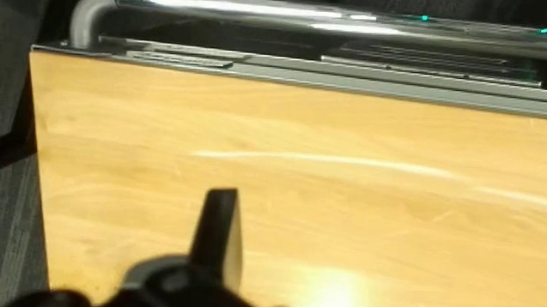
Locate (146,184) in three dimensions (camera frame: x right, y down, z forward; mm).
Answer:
(-119, 30, 610)

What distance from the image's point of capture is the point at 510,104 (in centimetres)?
50.9

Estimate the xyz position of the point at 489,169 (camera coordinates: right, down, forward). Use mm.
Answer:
(177, 13, 501)

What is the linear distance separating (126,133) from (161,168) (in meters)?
0.046

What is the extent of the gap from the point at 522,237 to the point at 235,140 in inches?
10.28

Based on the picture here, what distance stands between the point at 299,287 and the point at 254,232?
6.8 cm

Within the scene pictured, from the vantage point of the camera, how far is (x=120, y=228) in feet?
2.073

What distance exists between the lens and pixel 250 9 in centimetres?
58.4

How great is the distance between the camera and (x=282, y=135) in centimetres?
55.4

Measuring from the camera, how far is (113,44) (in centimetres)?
62.8

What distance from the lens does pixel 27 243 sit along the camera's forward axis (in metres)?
1.780

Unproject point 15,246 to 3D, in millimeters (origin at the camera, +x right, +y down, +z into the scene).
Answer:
(-707, 260, 1801)

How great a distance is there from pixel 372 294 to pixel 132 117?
276 mm

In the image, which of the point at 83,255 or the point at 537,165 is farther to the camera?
the point at 83,255

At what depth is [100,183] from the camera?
630 mm

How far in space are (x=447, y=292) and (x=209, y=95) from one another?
0.903 feet

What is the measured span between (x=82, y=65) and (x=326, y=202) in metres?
0.263

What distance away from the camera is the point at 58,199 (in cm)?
65.4

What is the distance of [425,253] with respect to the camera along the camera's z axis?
541 mm
